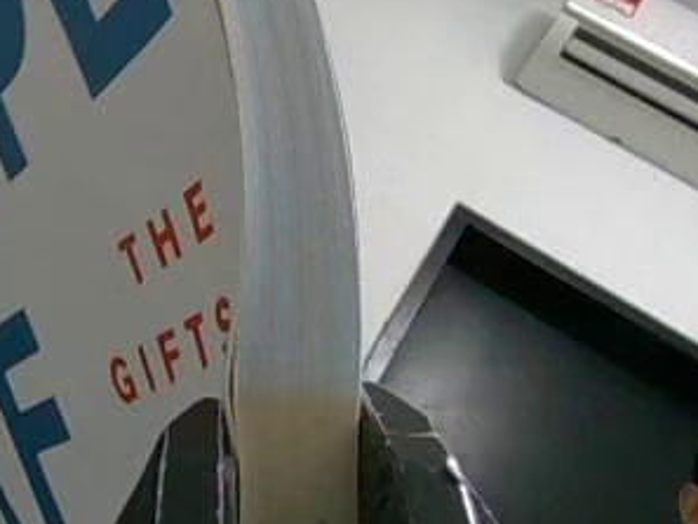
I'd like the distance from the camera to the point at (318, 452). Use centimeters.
Approximately 9.2 cm.
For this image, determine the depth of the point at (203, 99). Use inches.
Approximately 4.5 in.
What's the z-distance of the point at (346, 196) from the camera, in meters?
Approximately 0.100 m.
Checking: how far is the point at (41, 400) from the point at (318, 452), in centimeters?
Approximately 9.1 cm.
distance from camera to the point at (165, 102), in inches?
Approximately 4.7 in.
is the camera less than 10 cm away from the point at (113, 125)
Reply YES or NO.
NO.
